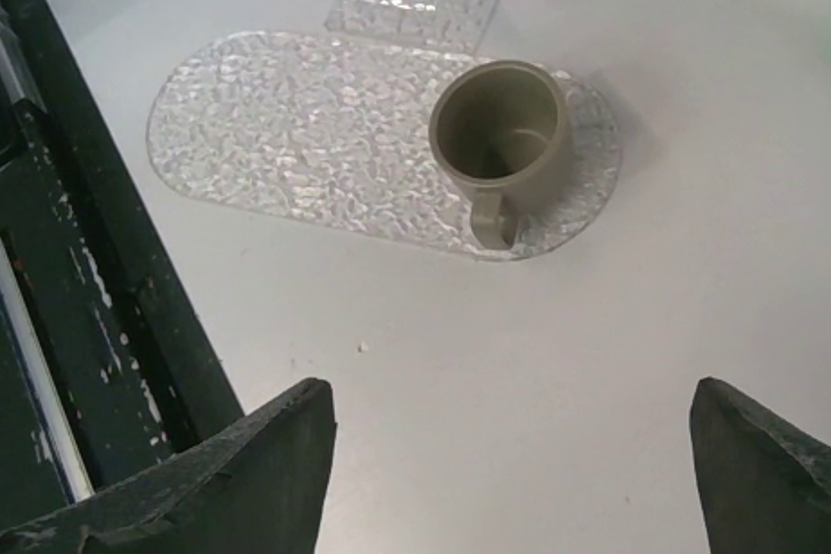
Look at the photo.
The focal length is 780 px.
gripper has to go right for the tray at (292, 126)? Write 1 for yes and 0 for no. 0
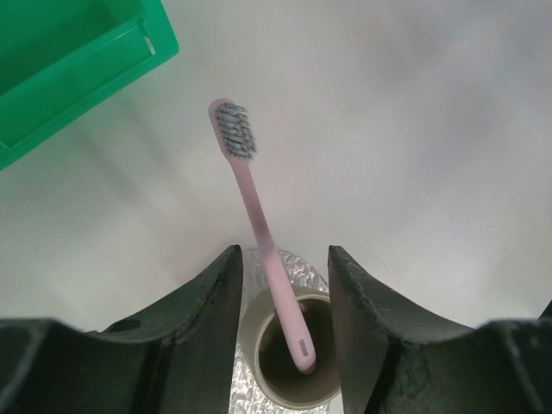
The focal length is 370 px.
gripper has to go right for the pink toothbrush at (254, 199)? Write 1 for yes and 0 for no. 0
